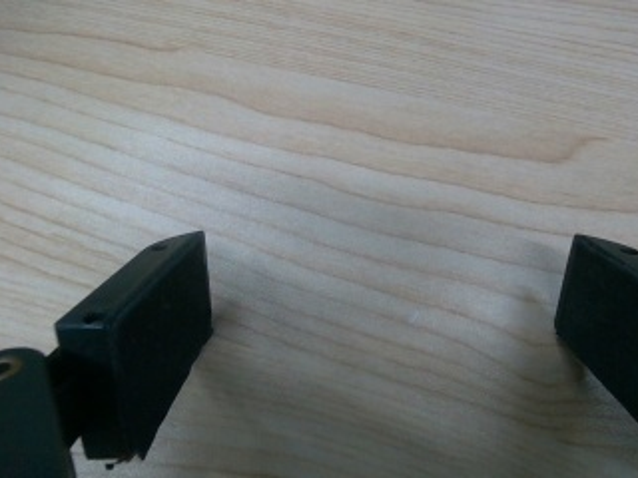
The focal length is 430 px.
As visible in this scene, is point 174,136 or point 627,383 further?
point 174,136

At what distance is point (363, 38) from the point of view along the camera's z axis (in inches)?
5.76

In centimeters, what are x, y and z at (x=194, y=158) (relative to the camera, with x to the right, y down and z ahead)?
(-3.6, -2.3, 12.6)

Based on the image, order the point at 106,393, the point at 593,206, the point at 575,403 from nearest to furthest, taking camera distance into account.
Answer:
the point at 106,393, the point at 575,403, the point at 593,206

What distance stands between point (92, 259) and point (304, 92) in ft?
0.253

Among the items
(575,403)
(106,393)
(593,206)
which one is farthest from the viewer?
(593,206)

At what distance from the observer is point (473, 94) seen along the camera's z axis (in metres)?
0.132

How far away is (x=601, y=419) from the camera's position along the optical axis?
89mm

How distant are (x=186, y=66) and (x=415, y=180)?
84 mm

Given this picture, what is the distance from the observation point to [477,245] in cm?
10.9

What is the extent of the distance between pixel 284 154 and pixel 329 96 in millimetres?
26

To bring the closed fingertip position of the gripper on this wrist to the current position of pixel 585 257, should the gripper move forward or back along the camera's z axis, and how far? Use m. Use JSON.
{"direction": "back", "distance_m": 0.033}

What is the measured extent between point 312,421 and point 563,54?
138 mm

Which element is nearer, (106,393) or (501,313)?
(106,393)

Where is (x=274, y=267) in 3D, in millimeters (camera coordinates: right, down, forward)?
(-11, 7, 109)

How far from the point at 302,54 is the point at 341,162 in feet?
0.152

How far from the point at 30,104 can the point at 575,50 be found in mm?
176

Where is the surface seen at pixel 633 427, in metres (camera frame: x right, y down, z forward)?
(0.067, 0.040, 0.088)

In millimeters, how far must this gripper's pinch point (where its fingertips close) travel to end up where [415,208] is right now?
19

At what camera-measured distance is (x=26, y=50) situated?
0.151 m

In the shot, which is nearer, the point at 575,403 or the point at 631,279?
the point at 631,279

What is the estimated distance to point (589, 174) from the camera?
0.384 ft

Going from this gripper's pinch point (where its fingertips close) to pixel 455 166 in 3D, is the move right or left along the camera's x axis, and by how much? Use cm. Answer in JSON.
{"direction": "right", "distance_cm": 2.4}

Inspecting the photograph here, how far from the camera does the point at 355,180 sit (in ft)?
0.393

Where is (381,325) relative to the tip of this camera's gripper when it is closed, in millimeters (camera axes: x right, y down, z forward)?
(0, 14, -11)

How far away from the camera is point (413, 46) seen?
0.143 meters

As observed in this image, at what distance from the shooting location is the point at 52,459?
0.046 meters
